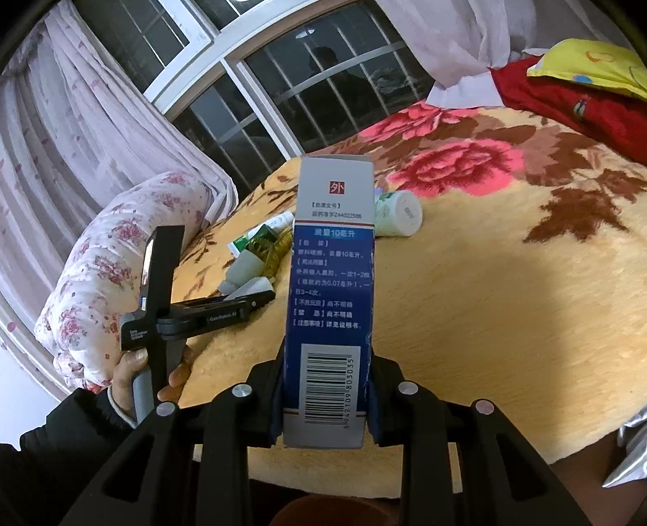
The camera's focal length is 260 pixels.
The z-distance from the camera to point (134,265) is 461 mm.
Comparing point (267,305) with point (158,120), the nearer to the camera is point (267,305).
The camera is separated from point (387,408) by 69 mm.
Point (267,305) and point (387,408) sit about 211 mm from each other.
